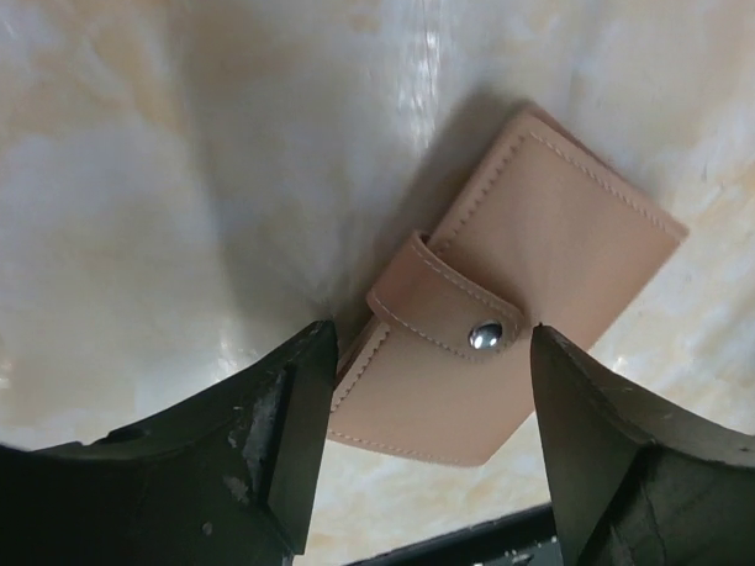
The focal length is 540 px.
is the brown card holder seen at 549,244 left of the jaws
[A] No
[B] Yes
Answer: [A] No
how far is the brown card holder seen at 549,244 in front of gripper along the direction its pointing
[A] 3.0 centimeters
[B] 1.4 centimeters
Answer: [B] 1.4 centimeters
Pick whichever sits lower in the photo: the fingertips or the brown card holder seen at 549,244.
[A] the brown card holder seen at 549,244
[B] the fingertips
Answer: [B] the fingertips
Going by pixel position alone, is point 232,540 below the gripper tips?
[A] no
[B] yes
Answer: [B] yes
